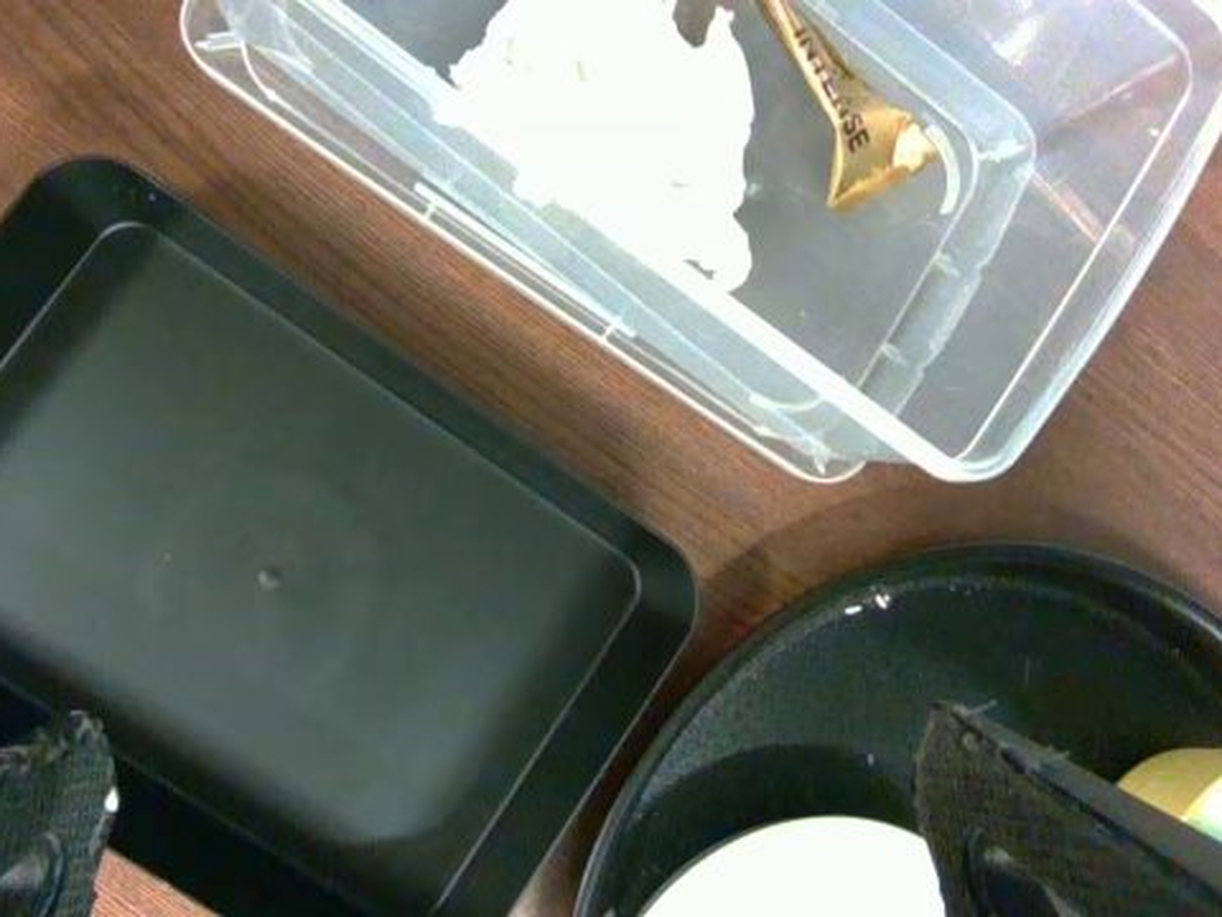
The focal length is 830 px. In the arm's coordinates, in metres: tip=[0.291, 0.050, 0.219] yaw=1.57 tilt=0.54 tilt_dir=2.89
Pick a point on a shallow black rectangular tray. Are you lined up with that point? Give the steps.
Shallow black rectangular tray: at (266, 574)
Going straight down, the gripper lands at: (433, 586)
Error right in the picture ≈ -0.063 m
Error up in the picture ≈ 0.004 m
Picture right, in the arm's axes = (cos(yaw), sin(yaw)) = (cos(1.57), sin(1.57)) = (0.001, 1.000)
Picture up, in the arm's axes = (-sin(yaw), cos(yaw)) = (-1.000, 0.001)
Move = error right * picture right + error up * picture up = -0.063 * (0.001, 1.000) + 0.004 * (-1.000, 0.001) = (-0.004, -0.063) m
New position = tip + move = (0.291, 0.050) + (-0.004, -0.063) = (0.287, -0.013) m
Length of the move = sqrt((-0.004)^2 + (-0.063)^2) = 0.063 m
Lined up (within 0.02 m)? 0.063 >= 0.02, so no
